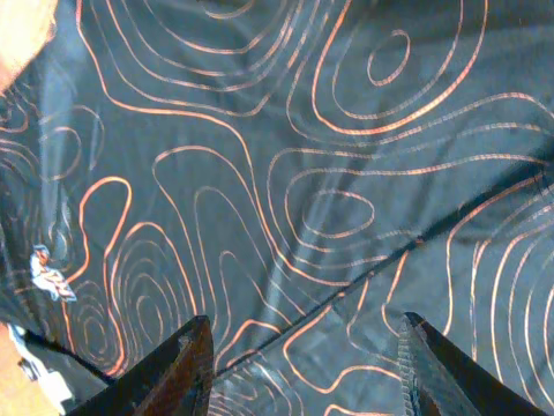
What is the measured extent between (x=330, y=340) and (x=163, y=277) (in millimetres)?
148

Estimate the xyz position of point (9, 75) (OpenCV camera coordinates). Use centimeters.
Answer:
(-22.0, -10.9, 32.3)

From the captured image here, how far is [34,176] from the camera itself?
35.9cm

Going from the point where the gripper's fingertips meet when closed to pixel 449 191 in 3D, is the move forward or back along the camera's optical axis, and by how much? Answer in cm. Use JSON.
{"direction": "forward", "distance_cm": 7.9}

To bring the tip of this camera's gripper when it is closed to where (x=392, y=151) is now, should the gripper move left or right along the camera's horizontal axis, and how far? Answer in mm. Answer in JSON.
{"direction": "right", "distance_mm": 51}

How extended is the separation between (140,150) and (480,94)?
0.220 m

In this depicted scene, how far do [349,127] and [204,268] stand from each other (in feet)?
0.512

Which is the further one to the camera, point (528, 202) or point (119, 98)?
point (119, 98)

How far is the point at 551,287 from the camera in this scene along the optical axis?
164mm

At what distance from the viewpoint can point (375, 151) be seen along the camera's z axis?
18.6cm

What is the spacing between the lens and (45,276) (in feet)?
1.379

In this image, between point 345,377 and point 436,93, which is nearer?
point 436,93

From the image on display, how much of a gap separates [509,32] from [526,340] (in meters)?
0.145

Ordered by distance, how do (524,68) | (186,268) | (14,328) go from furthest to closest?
1. (14,328)
2. (186,268)
3. (524,68)

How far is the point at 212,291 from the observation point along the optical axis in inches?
11.32

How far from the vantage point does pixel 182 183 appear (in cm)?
26.4

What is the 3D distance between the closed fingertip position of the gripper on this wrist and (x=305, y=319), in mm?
161

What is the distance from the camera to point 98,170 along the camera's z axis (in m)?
0.305

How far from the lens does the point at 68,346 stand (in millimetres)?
456

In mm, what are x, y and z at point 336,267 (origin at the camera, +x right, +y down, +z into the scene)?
(36, 36, 223)

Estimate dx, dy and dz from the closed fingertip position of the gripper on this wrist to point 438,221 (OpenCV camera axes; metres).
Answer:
(0.074, -0.028, 0.087)

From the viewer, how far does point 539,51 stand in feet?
0.453

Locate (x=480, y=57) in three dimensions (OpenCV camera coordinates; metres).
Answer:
(0.085, -0.063, 0.149)

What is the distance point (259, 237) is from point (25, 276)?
13.55 inches

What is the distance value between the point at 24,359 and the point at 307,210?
1.759 ft

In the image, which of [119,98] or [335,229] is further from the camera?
[119,98]

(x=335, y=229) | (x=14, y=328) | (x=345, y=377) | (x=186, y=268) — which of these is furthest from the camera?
(x=14, y=328)
